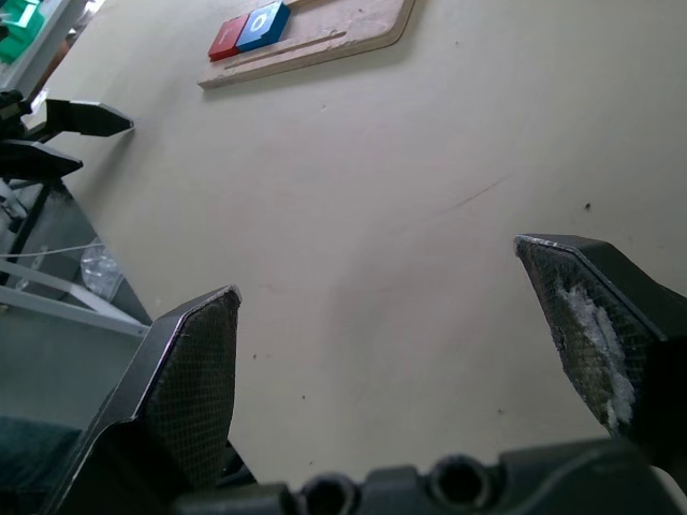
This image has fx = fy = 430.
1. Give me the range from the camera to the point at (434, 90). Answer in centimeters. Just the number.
17.7
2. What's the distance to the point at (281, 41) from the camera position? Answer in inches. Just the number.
10.0
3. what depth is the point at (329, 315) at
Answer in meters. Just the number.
0.162
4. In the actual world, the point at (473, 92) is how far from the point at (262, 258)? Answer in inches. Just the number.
4.5
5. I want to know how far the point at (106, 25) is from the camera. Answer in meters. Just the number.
0.540
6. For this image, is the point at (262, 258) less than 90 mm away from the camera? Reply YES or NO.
NO.
